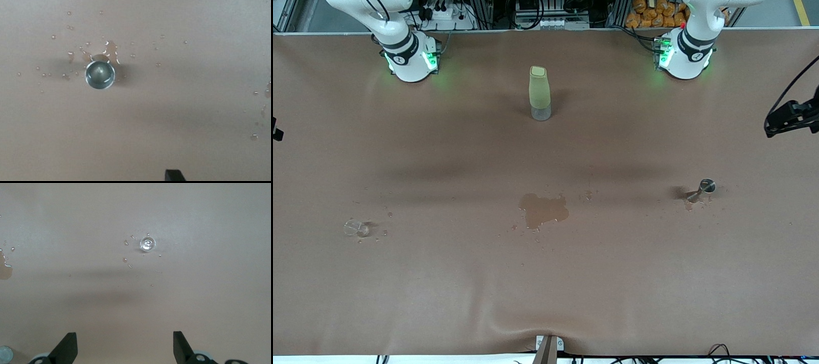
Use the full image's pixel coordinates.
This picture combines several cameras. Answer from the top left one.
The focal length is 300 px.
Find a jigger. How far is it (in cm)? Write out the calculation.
Pixel: (99, 74)
Edge pixels: (88, 65), (114, 80)
Size in pixels = √((114 − 88)² + (80 − 65)²) = 30 px
Real size ≈ 4.8 cm
Depth = focal length × real size / size in pixels = 300 × 4.8 / 30 = 48.0 cm
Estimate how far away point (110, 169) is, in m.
0.629
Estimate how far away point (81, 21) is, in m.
0.581
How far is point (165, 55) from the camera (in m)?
0.590
